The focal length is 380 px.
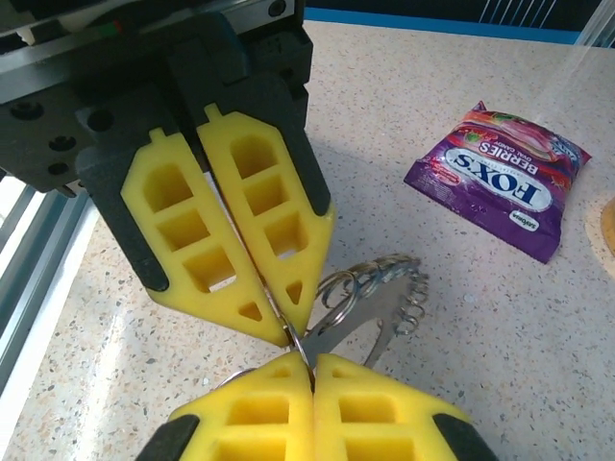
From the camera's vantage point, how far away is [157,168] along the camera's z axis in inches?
3.59

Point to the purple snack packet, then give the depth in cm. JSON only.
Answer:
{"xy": [500, 183], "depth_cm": 32.7}

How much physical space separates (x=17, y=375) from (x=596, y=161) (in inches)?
21.17

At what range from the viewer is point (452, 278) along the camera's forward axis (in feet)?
0.944

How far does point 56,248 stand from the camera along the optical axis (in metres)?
0.271

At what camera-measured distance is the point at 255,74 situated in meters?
0.098

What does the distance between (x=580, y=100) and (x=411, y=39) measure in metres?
0.239

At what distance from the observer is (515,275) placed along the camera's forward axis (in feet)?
0.972

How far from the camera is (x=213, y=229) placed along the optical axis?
0.094 metres

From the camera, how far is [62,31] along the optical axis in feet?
0.289

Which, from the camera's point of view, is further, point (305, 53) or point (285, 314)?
point (305, 53)

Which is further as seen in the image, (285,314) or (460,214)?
(460,214)

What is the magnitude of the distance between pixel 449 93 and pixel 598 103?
206 mm

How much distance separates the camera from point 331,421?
62mm

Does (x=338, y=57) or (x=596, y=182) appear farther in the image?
(x=338, y=57)

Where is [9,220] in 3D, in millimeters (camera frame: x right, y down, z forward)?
(-223, -10, 277)

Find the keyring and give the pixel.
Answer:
(380, 293)

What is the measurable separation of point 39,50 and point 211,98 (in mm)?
40

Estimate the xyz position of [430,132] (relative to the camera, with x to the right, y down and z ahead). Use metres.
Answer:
(0.132, -0.110, 0.405)
